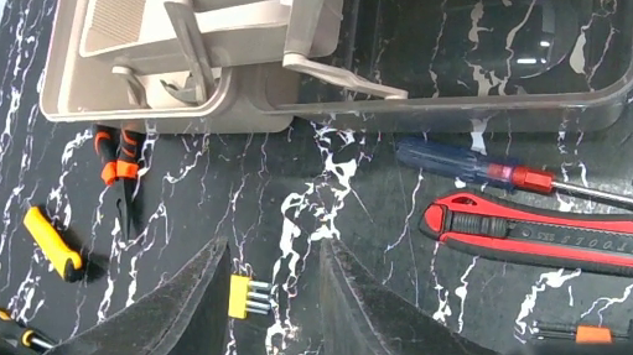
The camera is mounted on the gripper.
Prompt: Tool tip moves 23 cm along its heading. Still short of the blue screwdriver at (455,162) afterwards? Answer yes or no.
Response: no

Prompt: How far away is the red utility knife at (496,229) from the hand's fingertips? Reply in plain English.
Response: roughly 22.7 cm

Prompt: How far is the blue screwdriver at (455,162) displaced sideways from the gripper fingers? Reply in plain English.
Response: I'd say 12.5 cm to the right.

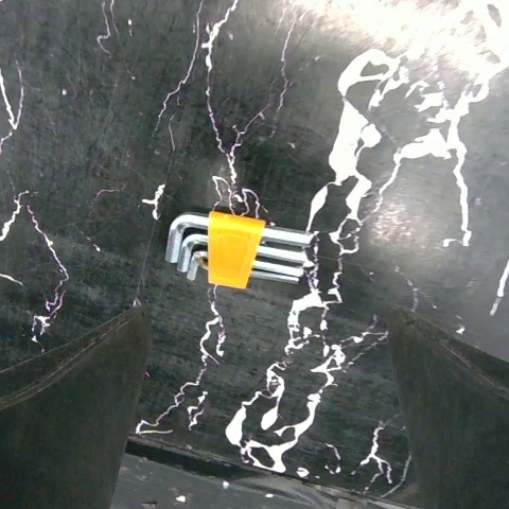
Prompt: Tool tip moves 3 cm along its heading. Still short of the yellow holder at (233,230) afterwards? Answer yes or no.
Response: yes

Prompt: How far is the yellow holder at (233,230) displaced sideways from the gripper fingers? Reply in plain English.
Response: I'd say 0.8 cm to the left.

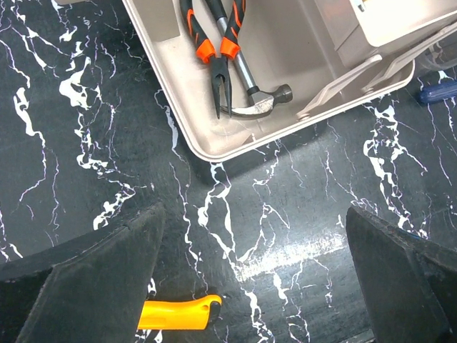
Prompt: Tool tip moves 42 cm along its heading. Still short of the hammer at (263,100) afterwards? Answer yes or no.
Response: no

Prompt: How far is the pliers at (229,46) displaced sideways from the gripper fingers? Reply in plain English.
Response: I'd say 2.9 cm to the left.

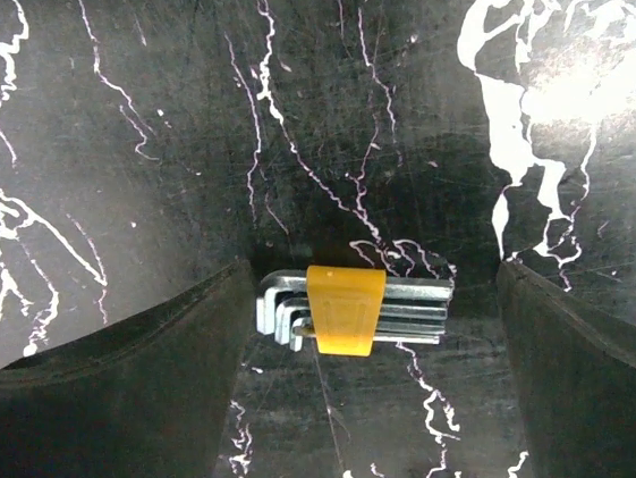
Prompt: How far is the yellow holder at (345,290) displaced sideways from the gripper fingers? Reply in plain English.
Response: I'd say 0.3 cm to the left.

